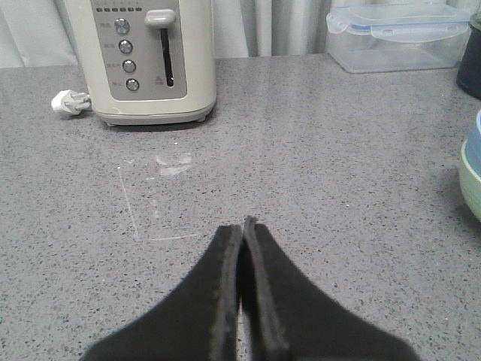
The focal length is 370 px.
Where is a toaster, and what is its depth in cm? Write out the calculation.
Position in the image: (146, 50)
Endpoints: (80, 62), (213, 62)
Span in the image = 213 − 80 = 133 px
Physical span ≈ 14.3 cm
Distance from the camera = focal length × physical span / span in the image = 370 × 14.3 / 133 = 39.8 cm
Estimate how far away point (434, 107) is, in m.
0.490
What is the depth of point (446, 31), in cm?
56.0
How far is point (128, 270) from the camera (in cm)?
27.8
